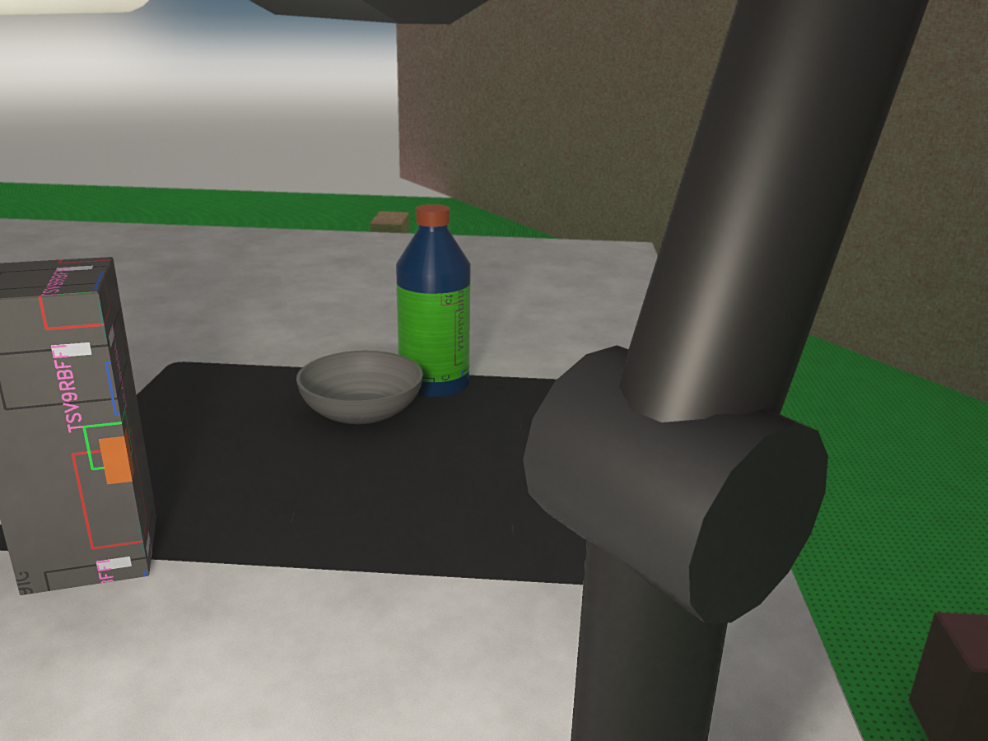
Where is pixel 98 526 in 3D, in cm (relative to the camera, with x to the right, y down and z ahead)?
(-24.3, 9.6, 51.6)

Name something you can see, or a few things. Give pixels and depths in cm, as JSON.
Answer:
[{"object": "bottle", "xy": [435, 304], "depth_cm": 75.3}]

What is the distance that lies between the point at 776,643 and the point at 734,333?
319 millimetres

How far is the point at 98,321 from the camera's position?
468 mm

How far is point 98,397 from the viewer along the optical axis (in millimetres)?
485

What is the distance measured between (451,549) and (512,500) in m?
0.076

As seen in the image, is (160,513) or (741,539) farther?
(160,513)

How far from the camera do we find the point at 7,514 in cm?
49.7

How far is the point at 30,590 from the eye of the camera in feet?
1.707

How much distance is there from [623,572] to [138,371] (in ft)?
2.232

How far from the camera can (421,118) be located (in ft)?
17.211

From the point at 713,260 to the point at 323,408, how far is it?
1.667 ft

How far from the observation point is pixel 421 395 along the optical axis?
2.598 feet

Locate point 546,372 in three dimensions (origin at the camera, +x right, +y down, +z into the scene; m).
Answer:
(0.053, 0.002, 0.848)

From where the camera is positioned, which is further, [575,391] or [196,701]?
[196,701]

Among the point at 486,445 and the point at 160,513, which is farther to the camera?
the point at 486,445

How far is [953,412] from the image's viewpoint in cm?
257.6

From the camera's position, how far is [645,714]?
29.5cm
